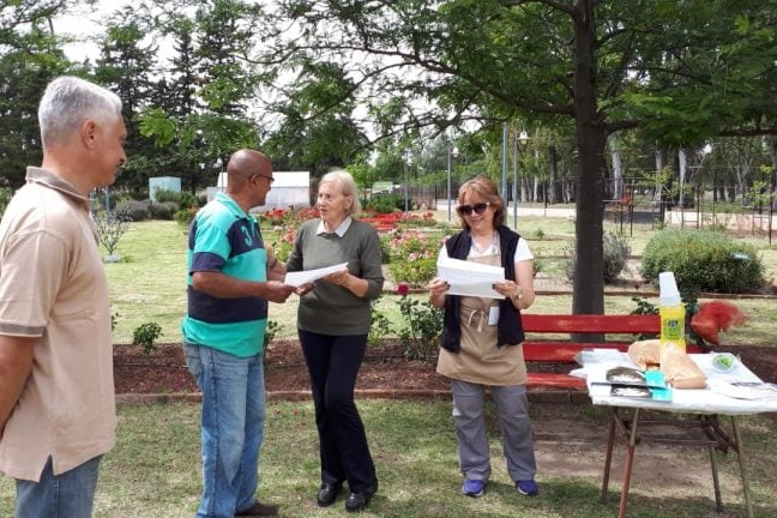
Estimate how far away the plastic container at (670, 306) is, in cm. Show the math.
Edge pixels: (672, 272), (673, 344)
Actual size ≈ 35.8 cm
Apparent size = √((673 − 672)² + (344 − 272)²) = 72 px
Focal length ≈ 760 px
Depth = focal length × actual size / apparent size = 760 × 35.8 / 72 = 377.9 cm
